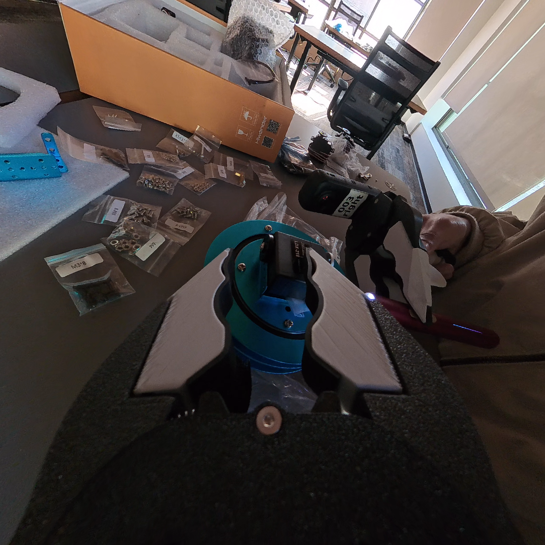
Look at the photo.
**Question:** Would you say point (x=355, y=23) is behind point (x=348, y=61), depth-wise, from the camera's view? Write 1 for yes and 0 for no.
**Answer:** 1

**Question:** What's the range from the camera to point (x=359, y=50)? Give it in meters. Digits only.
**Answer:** 2.75

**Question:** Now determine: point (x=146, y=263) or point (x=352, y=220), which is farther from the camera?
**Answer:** point (x=352, y=220)

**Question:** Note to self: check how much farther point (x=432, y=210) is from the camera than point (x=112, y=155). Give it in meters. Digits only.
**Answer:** 2.38

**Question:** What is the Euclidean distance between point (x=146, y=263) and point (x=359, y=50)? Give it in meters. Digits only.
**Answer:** 3.86

